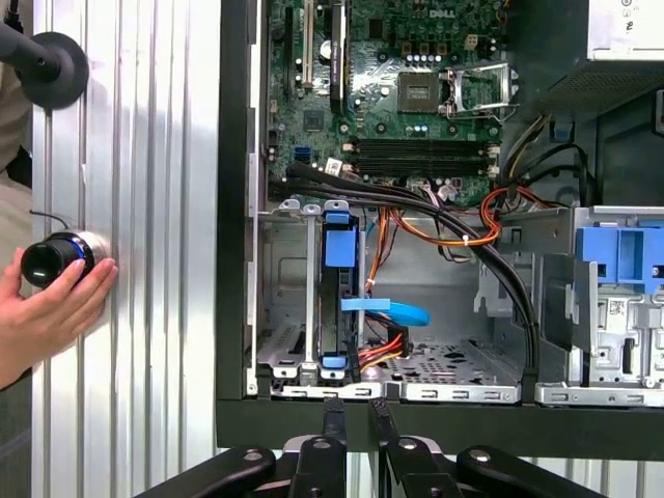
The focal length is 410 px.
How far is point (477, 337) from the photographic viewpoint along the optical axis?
1.490 feet

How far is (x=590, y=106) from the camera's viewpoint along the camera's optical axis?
1.261 ft

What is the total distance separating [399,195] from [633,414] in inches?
9.39

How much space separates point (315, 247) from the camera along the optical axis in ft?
0.998

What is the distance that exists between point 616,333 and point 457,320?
179 millimetres

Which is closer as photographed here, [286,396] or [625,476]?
[286,396]

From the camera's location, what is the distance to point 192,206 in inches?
18.03

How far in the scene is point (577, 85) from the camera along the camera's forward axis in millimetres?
335

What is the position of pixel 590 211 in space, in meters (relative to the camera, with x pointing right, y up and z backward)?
(0.182, 0.030, -0.286)

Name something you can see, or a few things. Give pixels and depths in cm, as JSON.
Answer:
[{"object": "black knob", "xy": [57, 260], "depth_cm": 41.6}, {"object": "disk", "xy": [340, 260], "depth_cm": 29.7}]

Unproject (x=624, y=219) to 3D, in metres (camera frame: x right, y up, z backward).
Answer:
(0.205, 0.024, -0.285)

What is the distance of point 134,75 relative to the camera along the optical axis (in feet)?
1.490

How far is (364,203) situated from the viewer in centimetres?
36.5

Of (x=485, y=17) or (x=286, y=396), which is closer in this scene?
(x=286, y=396)

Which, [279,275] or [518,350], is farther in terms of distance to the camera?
[279,275]

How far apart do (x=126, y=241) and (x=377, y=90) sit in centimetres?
32.3

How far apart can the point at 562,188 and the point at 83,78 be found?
1.774ft

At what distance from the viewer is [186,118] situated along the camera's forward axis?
45.7 cm
